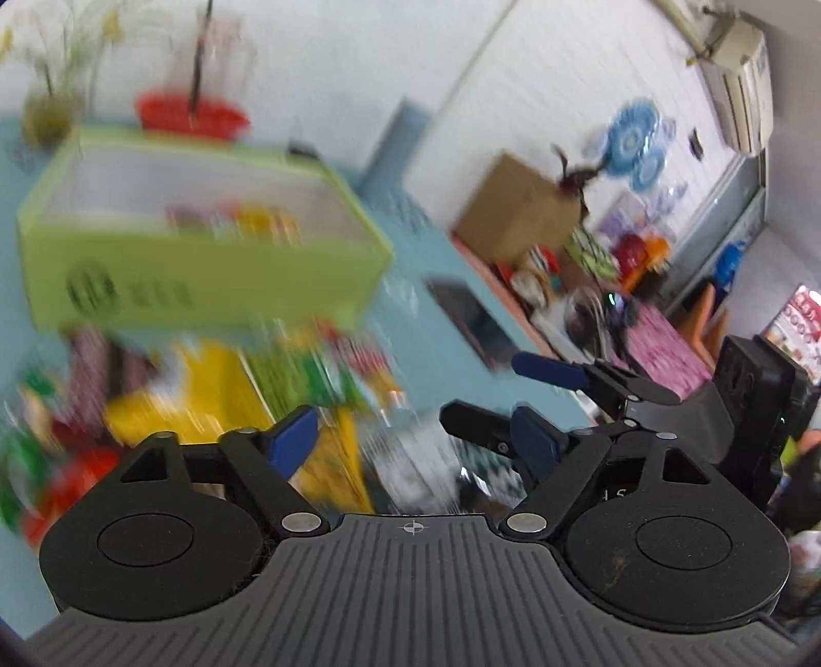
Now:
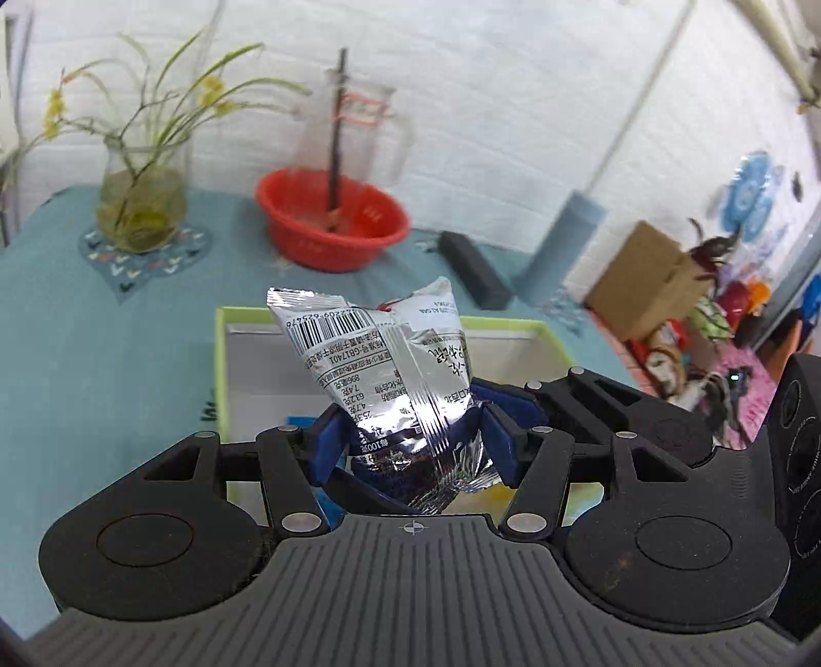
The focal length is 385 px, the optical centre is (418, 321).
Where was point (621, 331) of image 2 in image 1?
[483, 252]
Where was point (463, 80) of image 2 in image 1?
[312, 16]
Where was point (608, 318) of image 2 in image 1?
[471, 243]
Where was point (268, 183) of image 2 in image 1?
[143, 96]
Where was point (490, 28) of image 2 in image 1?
out of view
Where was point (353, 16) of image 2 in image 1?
out of view
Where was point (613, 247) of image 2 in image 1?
[474, 175]
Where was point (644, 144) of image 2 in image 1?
[498, 75]
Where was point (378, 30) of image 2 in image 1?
out of view
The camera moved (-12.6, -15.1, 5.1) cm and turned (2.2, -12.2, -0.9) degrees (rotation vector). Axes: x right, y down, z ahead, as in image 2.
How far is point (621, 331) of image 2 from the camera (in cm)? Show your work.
Same point in image 1: (483, 252)
Lens distortion: too large to triangulate
Depth by eye: about 81.4 cm
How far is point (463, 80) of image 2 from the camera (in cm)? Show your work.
Same point in image 1: (312, 16)
Lens distortion: too large to triangulate
Depth by eye: about 45.6 cm
